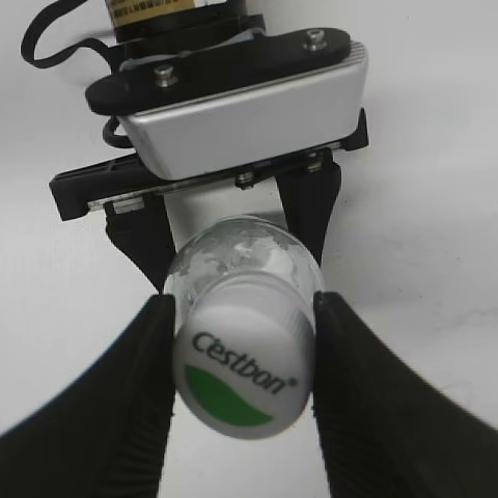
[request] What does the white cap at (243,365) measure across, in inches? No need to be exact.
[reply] 1 inch
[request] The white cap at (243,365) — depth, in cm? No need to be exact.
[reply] 10 centimetres
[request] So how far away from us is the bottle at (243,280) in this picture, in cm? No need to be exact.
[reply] 11 centimetres
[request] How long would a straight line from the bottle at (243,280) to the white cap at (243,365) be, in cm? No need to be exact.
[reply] 2 centimetres
